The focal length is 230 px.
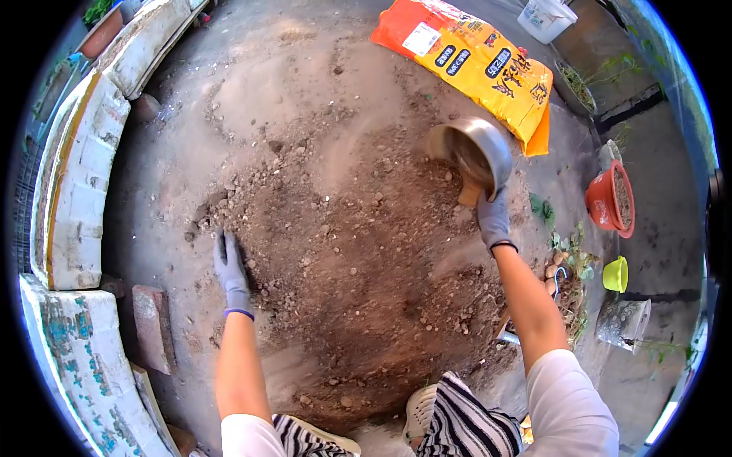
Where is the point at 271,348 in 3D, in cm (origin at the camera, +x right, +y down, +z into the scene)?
(-22.6, 27.8, 45.3)

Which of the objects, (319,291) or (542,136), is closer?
(319,291)

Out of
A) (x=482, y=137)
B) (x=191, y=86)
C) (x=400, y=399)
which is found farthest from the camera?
(x=191, y=86)

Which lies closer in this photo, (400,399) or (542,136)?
(400,399)

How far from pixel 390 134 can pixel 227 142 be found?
0.42 metres

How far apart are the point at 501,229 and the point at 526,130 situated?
1.246 ft

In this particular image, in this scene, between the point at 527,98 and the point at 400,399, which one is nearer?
the point at 400,399

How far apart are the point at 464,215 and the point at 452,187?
3.29 inches

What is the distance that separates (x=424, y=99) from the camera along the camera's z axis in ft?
1.89

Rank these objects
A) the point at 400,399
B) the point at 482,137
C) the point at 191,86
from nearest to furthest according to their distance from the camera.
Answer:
the point at 482,137 → the point at 400,399 → the point at 191,86

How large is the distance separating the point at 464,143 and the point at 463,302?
0.39m

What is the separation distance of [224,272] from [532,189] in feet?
2.81

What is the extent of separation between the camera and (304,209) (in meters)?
0.49

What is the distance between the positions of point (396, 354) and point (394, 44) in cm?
82.4

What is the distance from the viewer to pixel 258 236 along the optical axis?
1.325 ft

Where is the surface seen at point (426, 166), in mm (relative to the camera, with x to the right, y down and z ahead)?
(132, -141, 516)

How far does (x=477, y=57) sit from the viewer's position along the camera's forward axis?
513 mm

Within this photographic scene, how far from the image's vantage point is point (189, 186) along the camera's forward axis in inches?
18.38

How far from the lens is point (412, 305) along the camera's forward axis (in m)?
0.47

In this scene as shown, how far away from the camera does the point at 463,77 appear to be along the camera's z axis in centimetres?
54.1

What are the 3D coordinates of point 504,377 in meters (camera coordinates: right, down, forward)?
(0.416, 0.462, 0.525)

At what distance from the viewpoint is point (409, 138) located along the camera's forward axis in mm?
559

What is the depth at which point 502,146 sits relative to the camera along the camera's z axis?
1.281 feet
